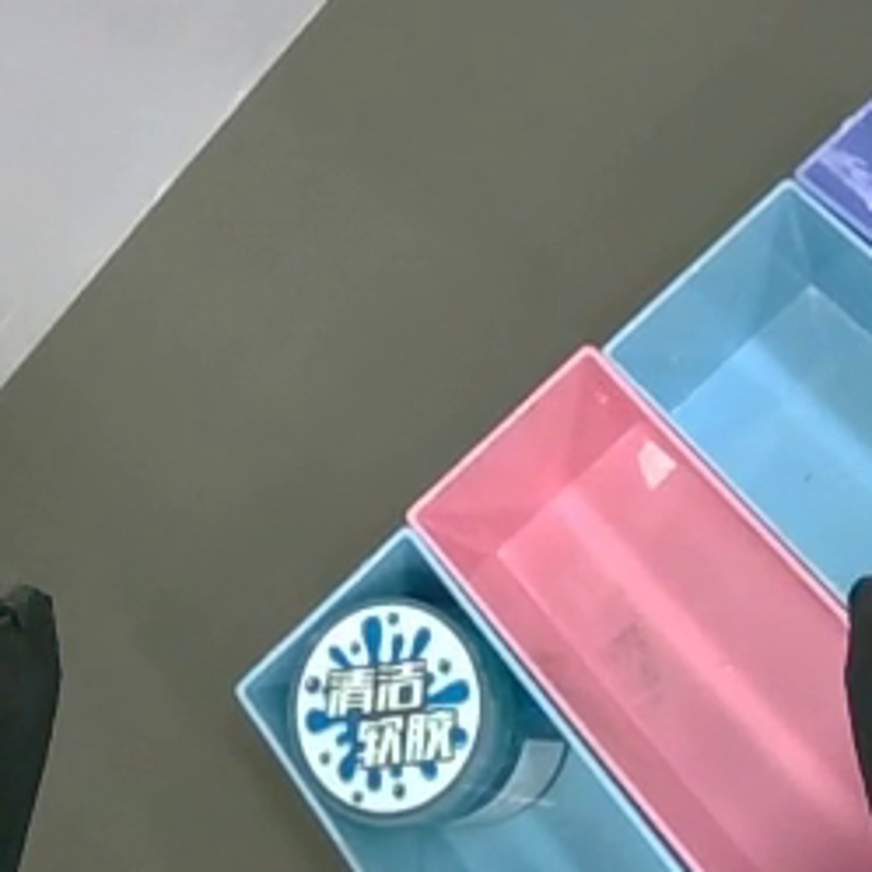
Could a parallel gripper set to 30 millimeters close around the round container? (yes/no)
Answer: No
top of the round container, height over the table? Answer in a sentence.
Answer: Its top is 76 millimeters up.
